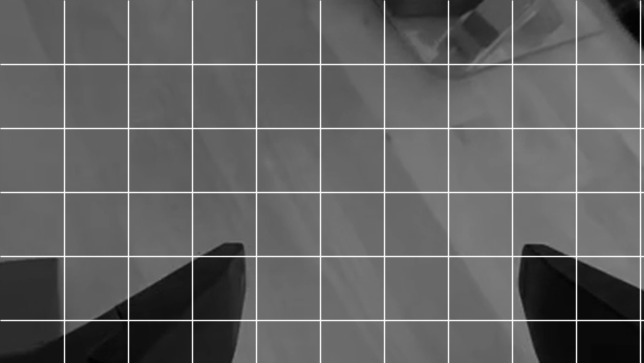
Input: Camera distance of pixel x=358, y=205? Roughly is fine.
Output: 25 cm
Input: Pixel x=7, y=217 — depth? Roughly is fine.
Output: 19 cm
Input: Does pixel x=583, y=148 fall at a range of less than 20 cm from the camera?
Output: no
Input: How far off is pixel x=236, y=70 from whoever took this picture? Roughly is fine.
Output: 26 cm
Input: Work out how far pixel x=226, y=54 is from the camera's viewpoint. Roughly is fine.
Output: 27 cm
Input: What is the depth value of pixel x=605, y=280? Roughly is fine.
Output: 8 cm
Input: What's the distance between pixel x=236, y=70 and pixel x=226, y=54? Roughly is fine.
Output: 1 cm
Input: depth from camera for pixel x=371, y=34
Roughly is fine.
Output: 31 cm
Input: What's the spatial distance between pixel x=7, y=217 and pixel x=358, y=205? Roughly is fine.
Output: 14 cm
